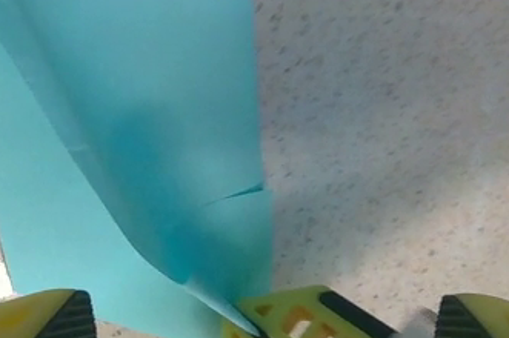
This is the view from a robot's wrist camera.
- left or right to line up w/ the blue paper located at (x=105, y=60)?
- Left.
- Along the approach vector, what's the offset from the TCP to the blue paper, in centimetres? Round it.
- 9 centimetres.
